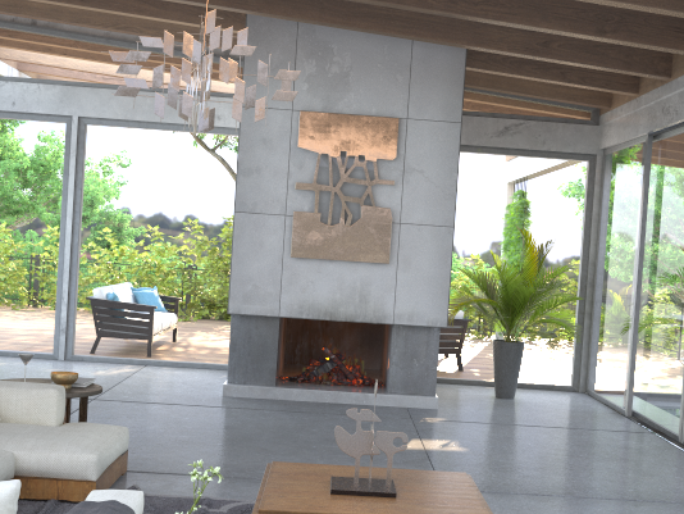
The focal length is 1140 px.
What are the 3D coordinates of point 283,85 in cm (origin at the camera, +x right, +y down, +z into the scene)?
(-25, -75, 504)

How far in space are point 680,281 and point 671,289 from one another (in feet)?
0.84

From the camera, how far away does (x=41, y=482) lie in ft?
19.8

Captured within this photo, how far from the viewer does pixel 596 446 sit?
899 cm

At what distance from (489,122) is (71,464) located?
7.74m

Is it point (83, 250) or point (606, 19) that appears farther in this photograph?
point (83, 250)

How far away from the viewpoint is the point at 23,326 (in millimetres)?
12697

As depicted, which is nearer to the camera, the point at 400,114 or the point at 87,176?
the point at 400,114

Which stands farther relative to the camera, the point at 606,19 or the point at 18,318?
the point at 18,318

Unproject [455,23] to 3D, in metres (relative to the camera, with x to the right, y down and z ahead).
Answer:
(0.99, -2.03, 9.93)

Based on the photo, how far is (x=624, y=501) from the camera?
6954 mm

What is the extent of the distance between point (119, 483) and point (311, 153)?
464 centimetres

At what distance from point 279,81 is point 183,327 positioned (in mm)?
3446

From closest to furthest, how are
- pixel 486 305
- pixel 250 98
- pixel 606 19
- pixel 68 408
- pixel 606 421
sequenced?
1. pixel 250 98
2. pixel 68 408
3. pixel 606 19
4. pixel 606 421
5. pixel 486 305

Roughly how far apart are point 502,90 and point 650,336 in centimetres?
319

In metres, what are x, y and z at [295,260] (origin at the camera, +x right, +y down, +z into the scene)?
(-0.43, 0.04, 10.55)

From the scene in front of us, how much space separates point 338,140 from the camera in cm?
1051

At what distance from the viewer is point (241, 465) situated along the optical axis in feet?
24.2

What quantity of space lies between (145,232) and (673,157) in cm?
576

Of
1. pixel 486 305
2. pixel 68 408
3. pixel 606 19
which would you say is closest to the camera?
pixel 68 408

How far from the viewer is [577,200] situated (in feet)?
41.7

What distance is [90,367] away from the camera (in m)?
12.2

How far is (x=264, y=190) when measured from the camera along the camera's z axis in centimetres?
1054
